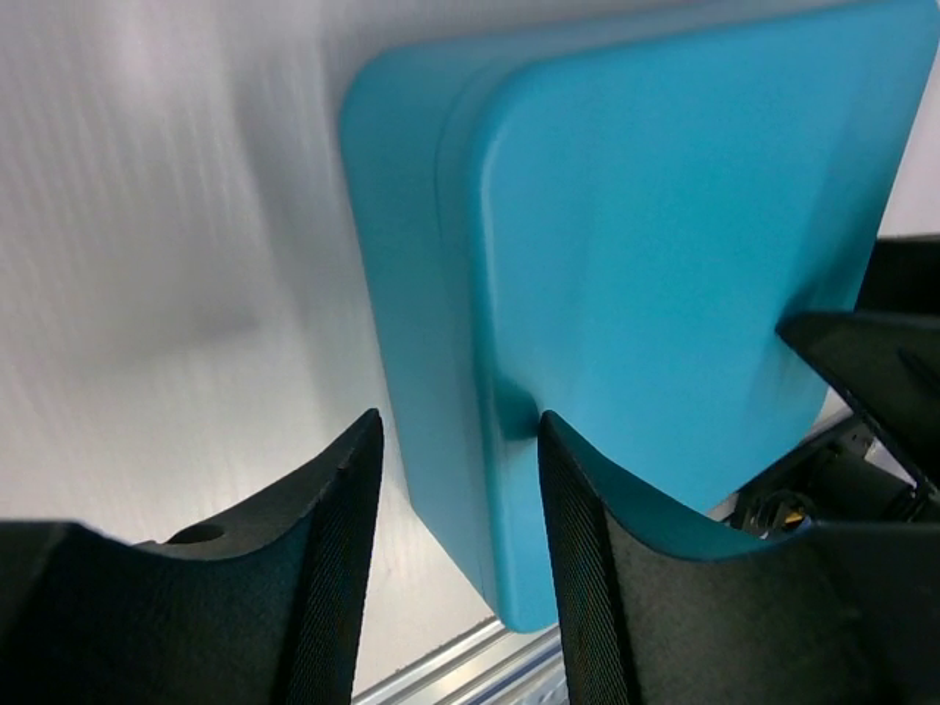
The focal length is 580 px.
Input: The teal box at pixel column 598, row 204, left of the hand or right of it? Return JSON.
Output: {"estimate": "right"}
